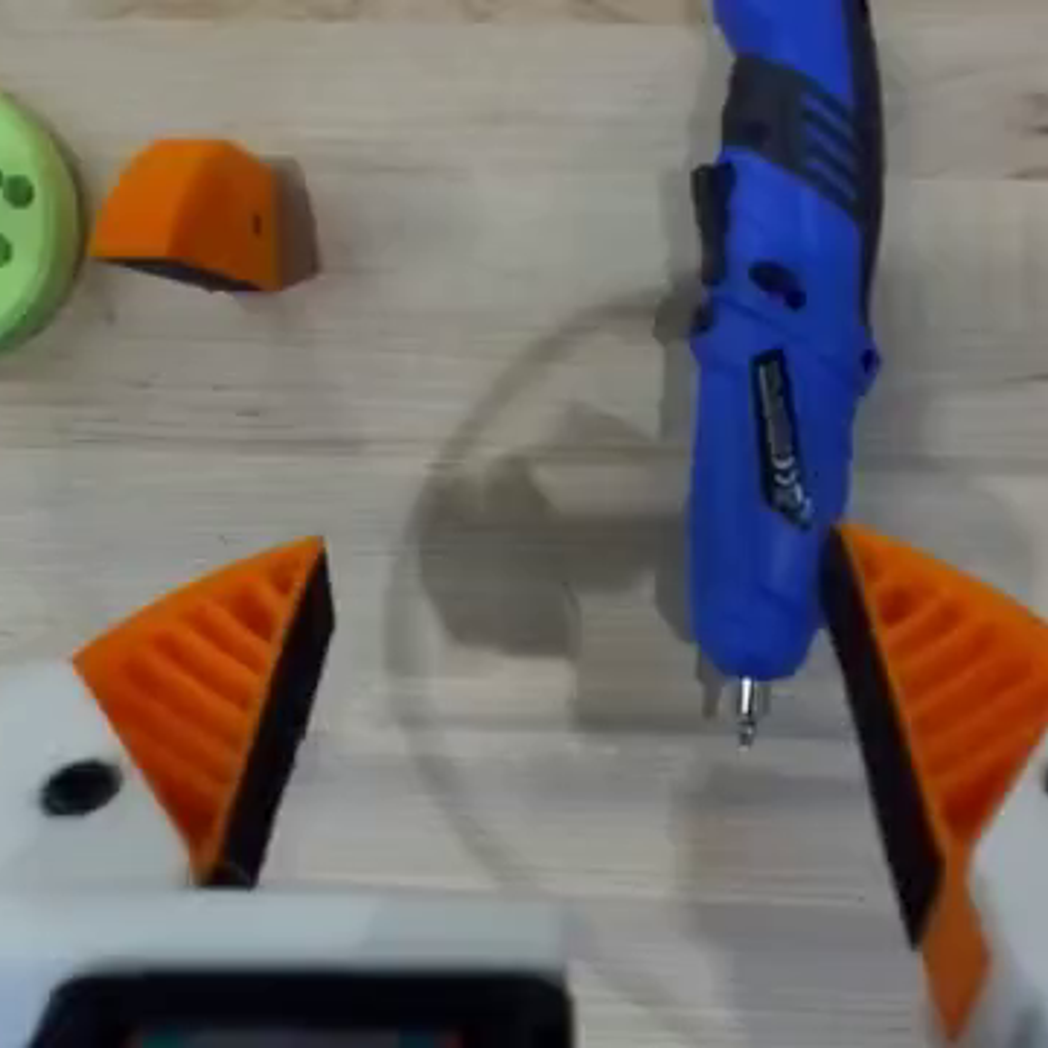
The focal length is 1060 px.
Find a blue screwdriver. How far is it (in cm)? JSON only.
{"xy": [790, 347], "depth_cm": 29.9}
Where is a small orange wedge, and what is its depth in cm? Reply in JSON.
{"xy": [190, 216], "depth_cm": 27.3}
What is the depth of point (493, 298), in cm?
34.4
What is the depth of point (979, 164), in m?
0.331
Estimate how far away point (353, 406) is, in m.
0.350
